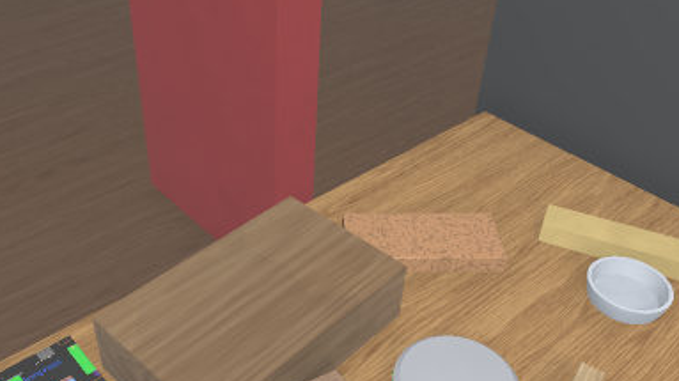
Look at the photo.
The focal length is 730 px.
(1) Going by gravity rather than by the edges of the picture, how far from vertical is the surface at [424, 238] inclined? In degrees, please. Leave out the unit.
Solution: 90
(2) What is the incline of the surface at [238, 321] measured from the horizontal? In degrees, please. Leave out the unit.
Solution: 0
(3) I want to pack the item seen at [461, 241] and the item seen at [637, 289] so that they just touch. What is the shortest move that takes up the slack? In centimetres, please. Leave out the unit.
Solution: 6.3
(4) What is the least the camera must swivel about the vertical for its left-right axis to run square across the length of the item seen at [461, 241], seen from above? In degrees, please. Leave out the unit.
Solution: 83
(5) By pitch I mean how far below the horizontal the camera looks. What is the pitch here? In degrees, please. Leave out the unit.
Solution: 37
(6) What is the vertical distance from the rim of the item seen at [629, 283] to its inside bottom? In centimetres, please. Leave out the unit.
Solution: 1.5
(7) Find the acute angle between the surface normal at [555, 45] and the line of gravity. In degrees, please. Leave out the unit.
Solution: 90
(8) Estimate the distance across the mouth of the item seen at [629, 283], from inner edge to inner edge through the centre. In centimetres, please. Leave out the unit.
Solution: 5.9
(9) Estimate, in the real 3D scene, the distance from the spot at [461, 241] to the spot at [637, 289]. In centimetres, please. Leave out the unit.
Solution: 14.7
